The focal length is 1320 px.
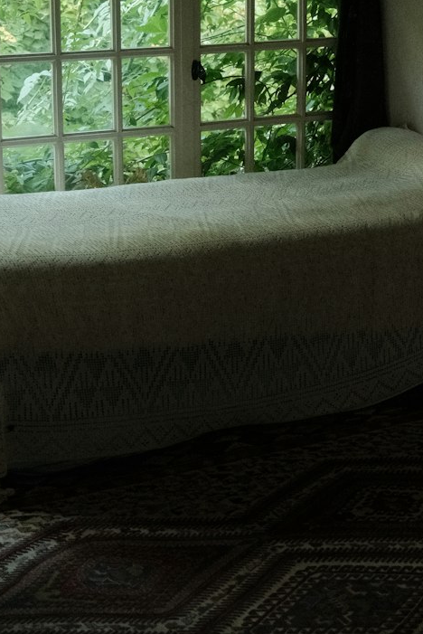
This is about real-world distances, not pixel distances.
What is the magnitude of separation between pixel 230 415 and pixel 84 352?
553mm

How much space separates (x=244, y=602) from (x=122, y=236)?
4.22ft

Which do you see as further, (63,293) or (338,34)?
(338,34)

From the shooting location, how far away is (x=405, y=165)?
479cm

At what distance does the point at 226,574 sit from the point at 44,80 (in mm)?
2144

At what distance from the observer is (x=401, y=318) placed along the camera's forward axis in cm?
431

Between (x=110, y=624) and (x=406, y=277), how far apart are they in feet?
5.34

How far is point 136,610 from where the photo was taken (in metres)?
3.25

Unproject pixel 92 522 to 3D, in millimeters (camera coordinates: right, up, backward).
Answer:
(-321, -553, -3673)

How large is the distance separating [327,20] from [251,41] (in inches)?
15.1

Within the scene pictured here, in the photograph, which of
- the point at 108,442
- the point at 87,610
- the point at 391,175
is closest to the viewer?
the point at 87,610

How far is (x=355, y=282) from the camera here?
13.8ft

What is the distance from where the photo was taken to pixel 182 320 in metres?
3.96

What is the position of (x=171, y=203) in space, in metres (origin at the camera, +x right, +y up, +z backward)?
(-0.14, 0.38, -4.45)

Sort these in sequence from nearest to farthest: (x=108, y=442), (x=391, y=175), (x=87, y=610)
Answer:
(x=87, y=610), (x=108, y=442), (x=391, y=175)

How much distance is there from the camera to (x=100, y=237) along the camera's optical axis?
13.3ft

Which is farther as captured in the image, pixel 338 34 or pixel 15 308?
pixel 338 34

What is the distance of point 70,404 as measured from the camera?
388cm

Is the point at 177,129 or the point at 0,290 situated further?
the point at 177,129

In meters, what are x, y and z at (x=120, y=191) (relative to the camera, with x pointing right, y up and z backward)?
(-0.32, 0.44, -4.62)

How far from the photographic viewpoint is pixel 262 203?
445cm

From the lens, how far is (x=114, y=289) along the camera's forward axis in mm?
3877

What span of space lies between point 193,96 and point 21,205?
0.95 m
